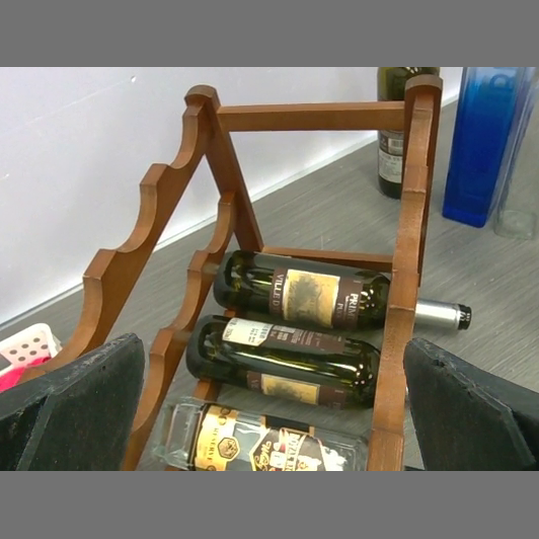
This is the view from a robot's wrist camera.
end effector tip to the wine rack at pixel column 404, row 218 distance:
7.0 in.
